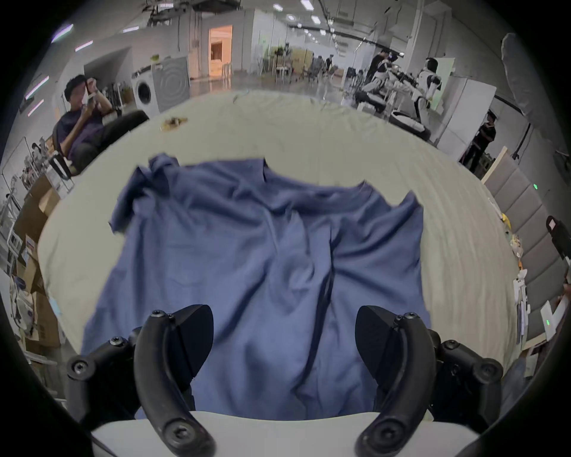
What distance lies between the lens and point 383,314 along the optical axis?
0.254 feet

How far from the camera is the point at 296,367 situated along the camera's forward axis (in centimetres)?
11.7

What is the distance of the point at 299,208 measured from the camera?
217mm

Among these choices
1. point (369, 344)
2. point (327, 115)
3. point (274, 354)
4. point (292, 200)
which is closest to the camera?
point (369, 344)

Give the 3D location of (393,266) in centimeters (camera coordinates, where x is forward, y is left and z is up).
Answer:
(18.6, -13.8, -4.8)

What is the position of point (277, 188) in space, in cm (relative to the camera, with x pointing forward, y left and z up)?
(23.8, 1.2, 5.8)

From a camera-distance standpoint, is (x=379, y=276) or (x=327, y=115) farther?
(x=327, y=115)

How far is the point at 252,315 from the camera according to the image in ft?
0.460

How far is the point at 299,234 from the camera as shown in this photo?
199 mm

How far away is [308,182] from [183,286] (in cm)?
22.3

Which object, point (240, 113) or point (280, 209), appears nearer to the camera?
point (280, 209)

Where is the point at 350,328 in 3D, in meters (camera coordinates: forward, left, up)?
(0.142, -0.065, -0.099)

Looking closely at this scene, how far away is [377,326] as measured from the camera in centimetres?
7.4

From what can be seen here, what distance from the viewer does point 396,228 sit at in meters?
0.211

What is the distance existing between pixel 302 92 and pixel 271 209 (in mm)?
4026

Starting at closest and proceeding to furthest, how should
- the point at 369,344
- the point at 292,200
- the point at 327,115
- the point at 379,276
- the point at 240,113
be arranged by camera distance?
1. the point at 369,344
2. the point at 379,276
3. the point at 292,200
4. the point at 240,113
5. the point at 327,115

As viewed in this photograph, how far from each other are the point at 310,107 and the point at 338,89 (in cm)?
505.1

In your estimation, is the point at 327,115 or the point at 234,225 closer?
the point at 234,225

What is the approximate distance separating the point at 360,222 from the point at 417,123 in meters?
2.871

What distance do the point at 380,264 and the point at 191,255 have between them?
222 millimetres

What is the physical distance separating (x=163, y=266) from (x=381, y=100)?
411.6 cm

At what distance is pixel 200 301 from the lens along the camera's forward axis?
5.46 inches

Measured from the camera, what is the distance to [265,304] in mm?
148
